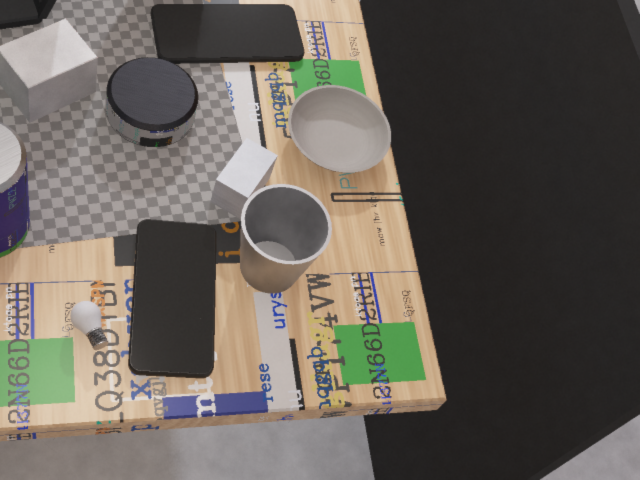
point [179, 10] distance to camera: 99.4 centimeters
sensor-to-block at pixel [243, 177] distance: 87.6 centimeters
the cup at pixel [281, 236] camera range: 88.4 centimeters
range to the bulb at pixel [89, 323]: 79.4 centimeters
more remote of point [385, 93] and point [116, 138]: point [385, 93]
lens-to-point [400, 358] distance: 86.8 centimeters
